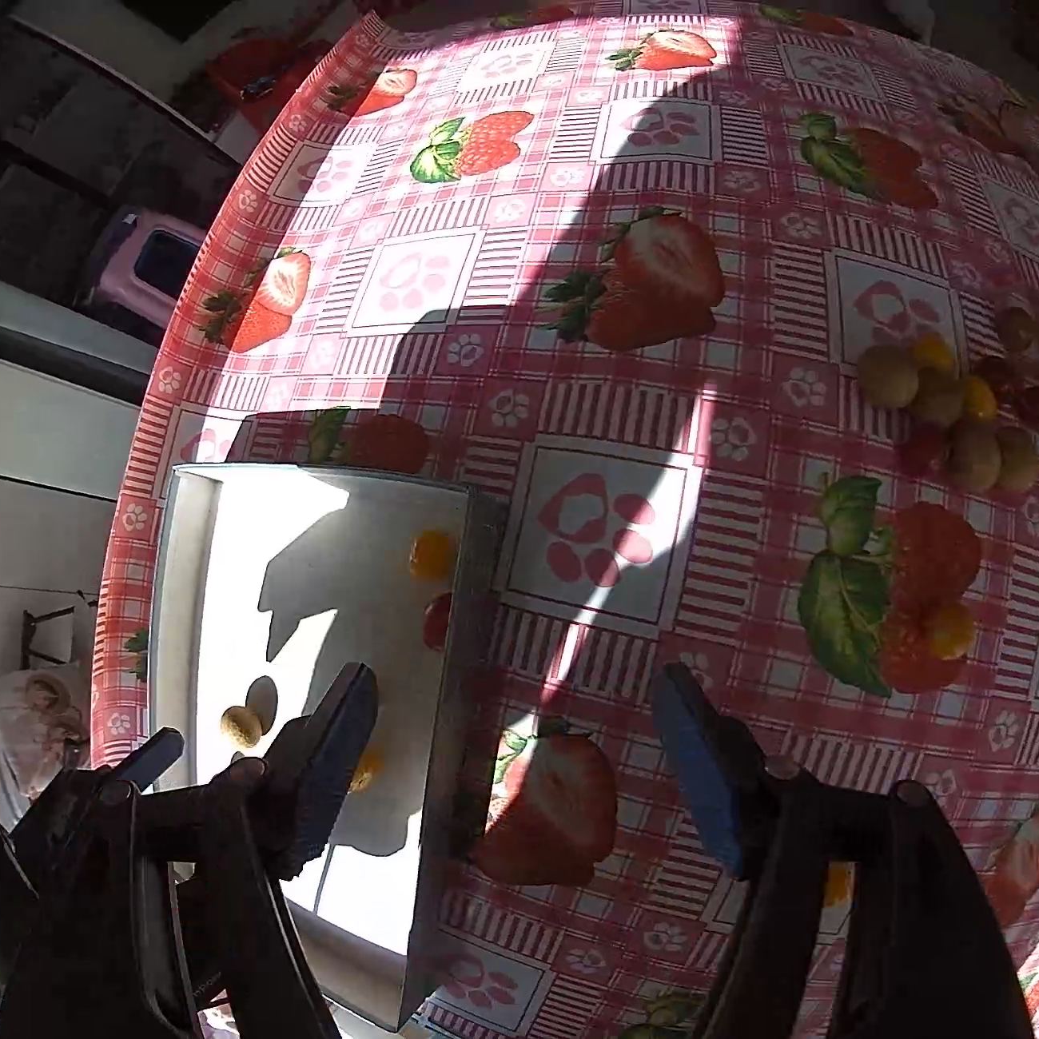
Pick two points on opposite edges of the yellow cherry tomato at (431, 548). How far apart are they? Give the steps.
True span ≈ 2.1 cm
Edges: (431, 530), (431, 579)
Apparent span = 579 - 530 = 49 px
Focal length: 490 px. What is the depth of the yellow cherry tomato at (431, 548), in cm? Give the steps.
Distance = focal length * true span / apparent span = 490 * 2.1 / 49 = 21.0 cm
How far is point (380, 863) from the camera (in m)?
0.207
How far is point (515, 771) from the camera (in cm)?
19.3
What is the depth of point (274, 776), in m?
0.074
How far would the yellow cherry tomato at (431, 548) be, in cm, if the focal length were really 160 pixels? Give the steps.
Distance = focal length * true span / apparent span = 160 * 2.1 / 49 = 6.9 cm
